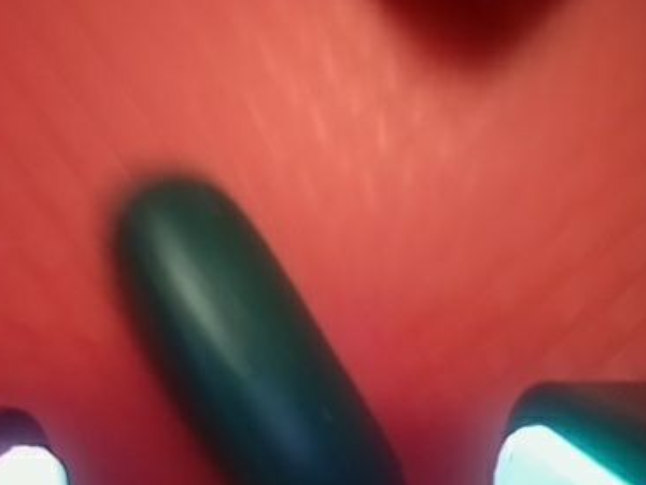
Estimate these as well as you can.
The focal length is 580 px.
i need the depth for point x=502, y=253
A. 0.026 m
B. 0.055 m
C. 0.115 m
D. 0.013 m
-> C
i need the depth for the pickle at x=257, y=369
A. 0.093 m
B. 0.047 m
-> A
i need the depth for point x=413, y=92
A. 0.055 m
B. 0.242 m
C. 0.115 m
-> C
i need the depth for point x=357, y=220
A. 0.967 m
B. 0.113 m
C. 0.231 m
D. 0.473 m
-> B
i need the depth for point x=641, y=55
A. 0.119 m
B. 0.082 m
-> A
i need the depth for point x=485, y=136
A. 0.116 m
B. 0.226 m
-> A
